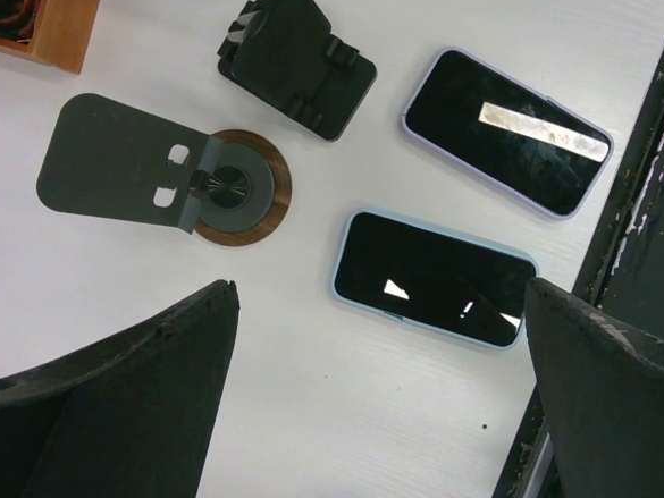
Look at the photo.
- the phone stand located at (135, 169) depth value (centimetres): 29.5
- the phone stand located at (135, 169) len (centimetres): 16.9
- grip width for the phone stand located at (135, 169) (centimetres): 6.7
